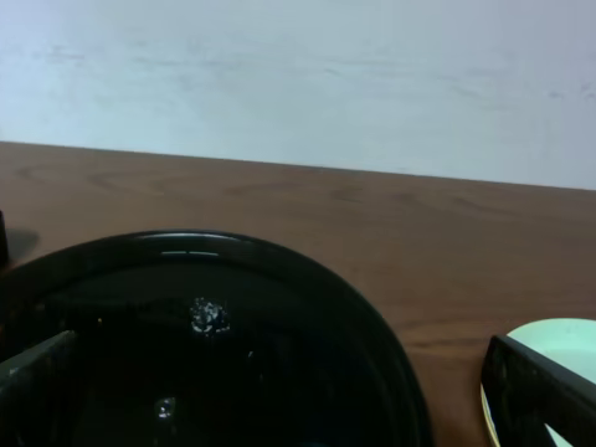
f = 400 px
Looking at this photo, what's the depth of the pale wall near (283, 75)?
55.1 cm.
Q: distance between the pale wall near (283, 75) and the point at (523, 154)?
35.9 cm.
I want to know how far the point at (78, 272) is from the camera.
36.0 cm.
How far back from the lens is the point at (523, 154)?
58.7 cm.
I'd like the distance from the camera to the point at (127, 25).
53.3 cm.
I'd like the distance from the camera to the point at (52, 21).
53.8 cm.
